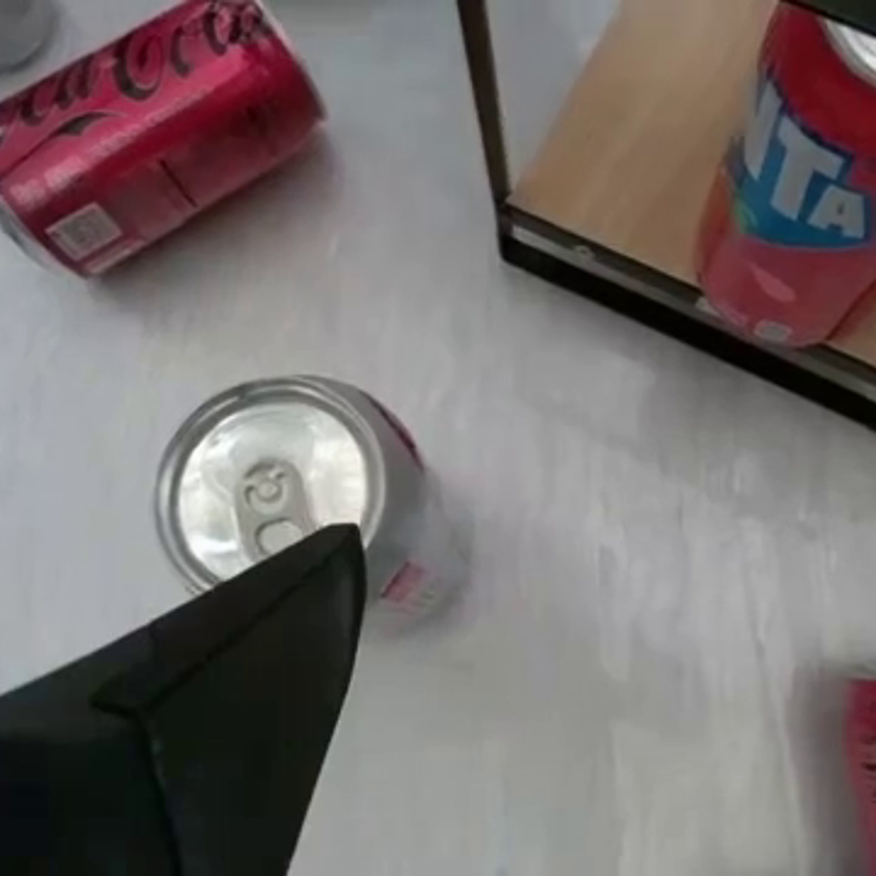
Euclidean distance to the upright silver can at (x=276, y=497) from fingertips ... 104 millimetres.
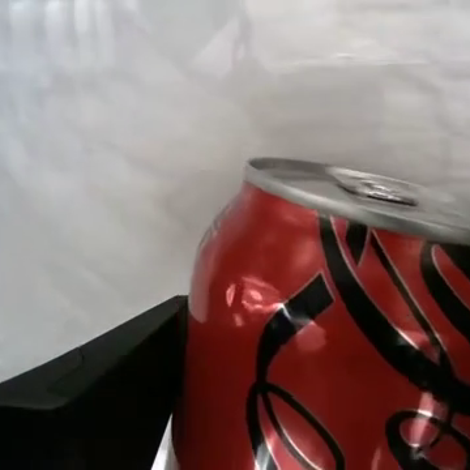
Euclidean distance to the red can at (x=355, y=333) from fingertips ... 37 millimetres.
